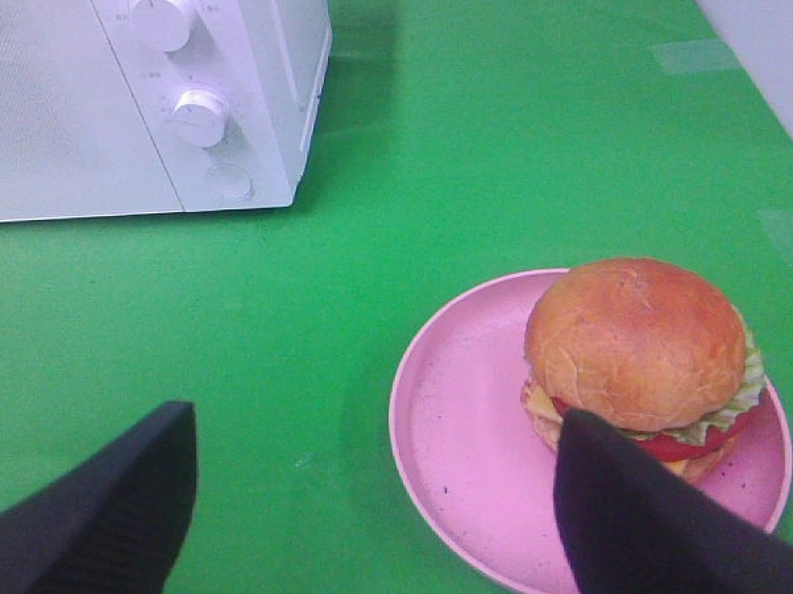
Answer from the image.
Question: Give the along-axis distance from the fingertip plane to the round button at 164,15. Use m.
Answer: Roughly 0.331 m.

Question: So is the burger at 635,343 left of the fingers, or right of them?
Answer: Right.

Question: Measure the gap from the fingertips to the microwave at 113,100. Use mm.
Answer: Roughly 420 mm.

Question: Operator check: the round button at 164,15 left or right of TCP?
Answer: Left.

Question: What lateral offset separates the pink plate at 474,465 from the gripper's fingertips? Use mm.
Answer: Right: 56 mm.

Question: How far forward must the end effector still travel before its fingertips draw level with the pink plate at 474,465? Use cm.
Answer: Roughly 20.8 cm.

